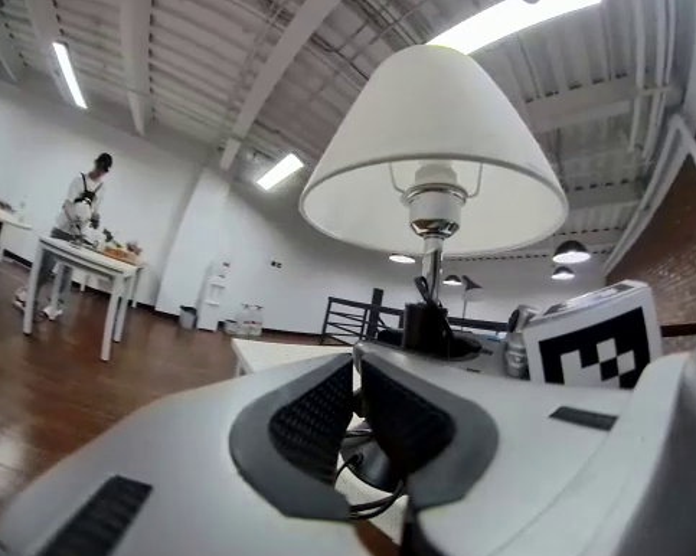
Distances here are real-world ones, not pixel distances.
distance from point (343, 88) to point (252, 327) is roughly 12.2 ft
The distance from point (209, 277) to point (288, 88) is 9.4 ft.
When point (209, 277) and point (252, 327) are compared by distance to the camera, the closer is point (209, 277).
